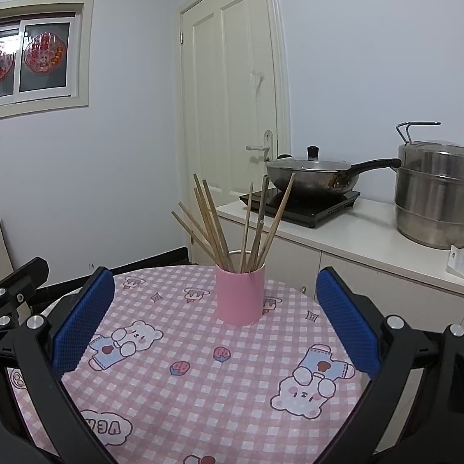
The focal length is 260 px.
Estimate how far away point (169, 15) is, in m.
1.604
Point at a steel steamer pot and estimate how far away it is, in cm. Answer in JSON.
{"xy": [429, 183], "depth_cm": 41.8}
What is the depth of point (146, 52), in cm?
157.8
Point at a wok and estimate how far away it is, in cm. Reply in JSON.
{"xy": [319, 179], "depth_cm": 65.6}
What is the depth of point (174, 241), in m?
2.002
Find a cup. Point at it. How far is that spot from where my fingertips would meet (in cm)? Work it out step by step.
Where the fingertips would meet: pixel (216, 268), depth: about 12.9 cm
Cup: pixel (239, 292), depth: about 36.9 cm
Ahead = object depth - fingertip depth = 36.9 - 12.9 = 24.0 cm
Right of the fingertips: about 3.8 cm
Down from the fingertips: about 10.7 cm
Straight-line distance = sqrt(ahead^2 + right^2 + down^2) = sqrt(24.0^2 + 3.8^2 + 10.7^2) = 26.6 cm
